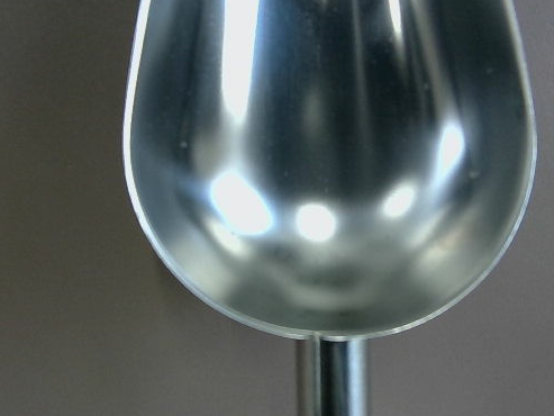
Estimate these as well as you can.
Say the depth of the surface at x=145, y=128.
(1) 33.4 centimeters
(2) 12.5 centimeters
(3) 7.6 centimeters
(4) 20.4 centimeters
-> 2
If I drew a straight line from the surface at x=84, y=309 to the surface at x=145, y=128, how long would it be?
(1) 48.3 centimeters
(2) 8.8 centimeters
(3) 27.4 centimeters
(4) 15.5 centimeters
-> 2
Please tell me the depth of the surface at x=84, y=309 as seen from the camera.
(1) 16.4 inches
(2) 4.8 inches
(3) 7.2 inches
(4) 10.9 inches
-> 3
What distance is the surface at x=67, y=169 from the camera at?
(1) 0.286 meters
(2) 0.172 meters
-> 2
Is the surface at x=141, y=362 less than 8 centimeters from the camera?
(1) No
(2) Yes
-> 1
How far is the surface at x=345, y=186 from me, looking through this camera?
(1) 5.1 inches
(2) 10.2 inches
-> 1
